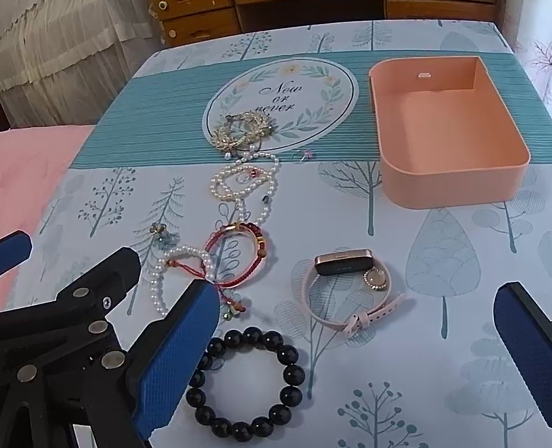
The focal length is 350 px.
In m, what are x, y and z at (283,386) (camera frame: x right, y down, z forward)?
(0.000, 0.117, 0.236)

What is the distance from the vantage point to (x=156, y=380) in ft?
0.259

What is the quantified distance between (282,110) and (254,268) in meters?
0.219

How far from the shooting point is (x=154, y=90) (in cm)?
54.9

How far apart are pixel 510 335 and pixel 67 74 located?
182.4 cm

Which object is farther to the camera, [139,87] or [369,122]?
[139,87]

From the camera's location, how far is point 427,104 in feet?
1.176

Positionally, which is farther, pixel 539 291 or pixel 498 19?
pixel 498 19

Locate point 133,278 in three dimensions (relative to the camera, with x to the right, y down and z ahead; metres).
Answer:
(-0.069, 0.027, 0.158)

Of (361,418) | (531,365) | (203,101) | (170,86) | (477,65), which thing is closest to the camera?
(531,365)

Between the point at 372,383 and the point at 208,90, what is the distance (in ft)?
1.453

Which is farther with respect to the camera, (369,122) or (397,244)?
(369,122)

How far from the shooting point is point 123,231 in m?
0.371

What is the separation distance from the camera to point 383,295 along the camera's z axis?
254mm

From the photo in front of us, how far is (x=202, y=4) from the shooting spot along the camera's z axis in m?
1.044

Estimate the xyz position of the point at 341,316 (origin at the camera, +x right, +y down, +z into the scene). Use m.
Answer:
(0.047, 0.070, 0.255)

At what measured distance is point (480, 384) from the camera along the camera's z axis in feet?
0.634

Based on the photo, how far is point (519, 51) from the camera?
0.579 m

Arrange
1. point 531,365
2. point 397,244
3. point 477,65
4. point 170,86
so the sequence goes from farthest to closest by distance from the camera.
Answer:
point 170,86 → point 477,65 → point 397,244 → point 531,365

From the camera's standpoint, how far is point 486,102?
1.027 feet

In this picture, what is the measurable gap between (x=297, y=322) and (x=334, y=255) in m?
0.059

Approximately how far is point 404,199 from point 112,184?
358 millimetres

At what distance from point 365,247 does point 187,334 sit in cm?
20.9
